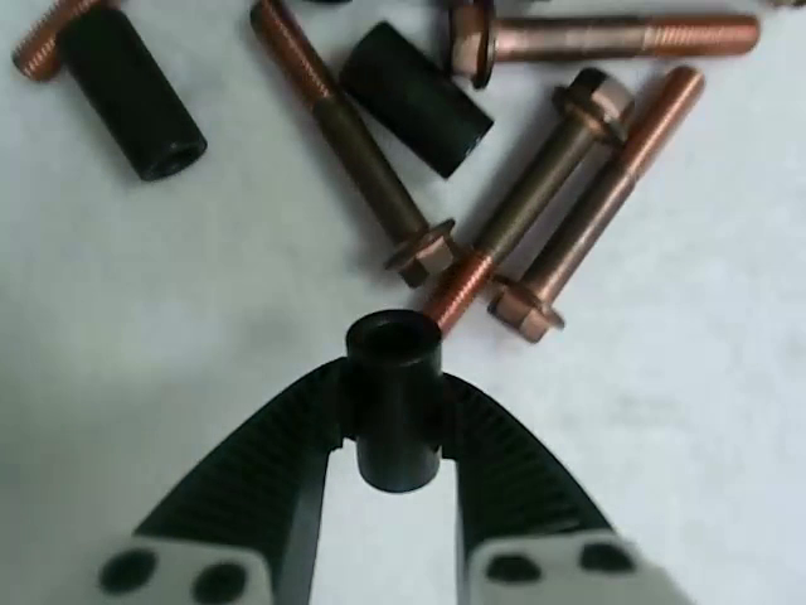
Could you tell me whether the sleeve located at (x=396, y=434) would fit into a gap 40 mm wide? yes
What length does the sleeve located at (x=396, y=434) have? 42 mm
